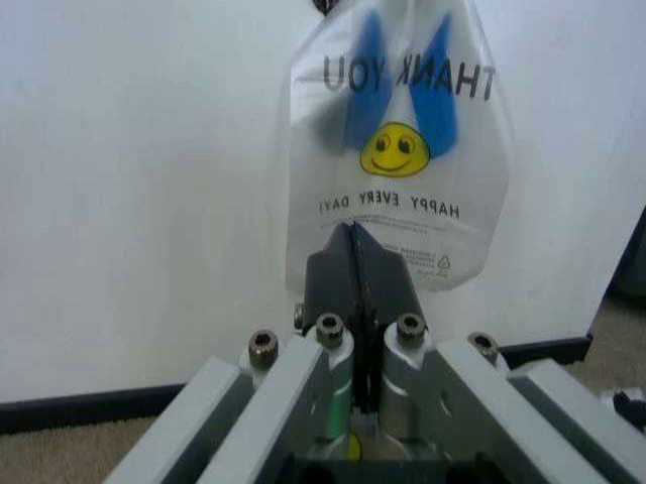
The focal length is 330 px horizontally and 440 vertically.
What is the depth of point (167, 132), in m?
0.411
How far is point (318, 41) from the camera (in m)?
0.388
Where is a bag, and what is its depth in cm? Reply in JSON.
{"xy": [400, 133], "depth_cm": 46.0}
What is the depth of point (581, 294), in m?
0.656
